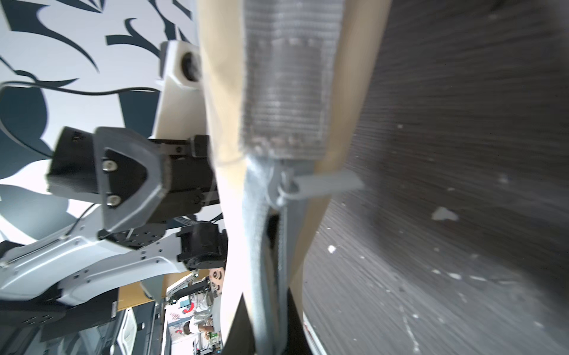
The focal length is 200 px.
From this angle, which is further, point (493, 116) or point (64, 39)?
point (64, 39)

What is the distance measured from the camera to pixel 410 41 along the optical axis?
104mm

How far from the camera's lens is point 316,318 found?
0.765 ft

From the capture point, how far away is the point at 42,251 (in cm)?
27.8

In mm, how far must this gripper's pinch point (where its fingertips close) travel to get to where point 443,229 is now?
88

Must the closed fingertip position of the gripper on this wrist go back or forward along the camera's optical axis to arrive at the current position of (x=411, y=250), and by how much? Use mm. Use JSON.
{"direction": "forward", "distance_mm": 20}

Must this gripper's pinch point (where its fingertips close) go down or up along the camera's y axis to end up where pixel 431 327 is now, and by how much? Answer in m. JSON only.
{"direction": "down", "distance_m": 0.026}

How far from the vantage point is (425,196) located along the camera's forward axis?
105 mm

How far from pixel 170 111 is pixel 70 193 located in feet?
0.41

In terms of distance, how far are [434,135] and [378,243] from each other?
0.242ft

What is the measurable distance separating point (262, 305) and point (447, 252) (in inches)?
3.84

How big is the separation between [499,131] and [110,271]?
0.48m

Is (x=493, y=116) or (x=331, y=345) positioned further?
(x=331, y=345)

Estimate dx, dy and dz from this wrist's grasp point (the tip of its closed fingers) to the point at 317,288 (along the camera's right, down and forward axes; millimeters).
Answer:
(49, 64, 129)

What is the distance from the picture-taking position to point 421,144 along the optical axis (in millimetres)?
104

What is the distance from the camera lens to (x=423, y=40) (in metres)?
0.10

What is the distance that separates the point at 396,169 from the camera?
0.12 meters

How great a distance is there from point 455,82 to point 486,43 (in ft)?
0.05

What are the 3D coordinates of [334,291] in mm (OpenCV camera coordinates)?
(59, 102, 194)

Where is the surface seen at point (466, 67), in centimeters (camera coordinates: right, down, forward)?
(8.1, -4.4, 8.4)

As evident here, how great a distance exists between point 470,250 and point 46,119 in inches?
31.07

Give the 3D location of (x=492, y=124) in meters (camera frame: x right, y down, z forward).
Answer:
(0.087, -0.020, 0.079)

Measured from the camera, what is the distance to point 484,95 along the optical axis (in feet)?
0.26

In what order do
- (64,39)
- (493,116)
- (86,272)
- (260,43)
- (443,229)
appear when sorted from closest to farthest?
(260,43) < (493,116) < (443,229) < (86,272) < (64,39)

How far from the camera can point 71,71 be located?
488 mm

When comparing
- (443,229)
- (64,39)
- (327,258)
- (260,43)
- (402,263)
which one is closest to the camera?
(260,43)

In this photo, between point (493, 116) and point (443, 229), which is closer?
point (493, 116)
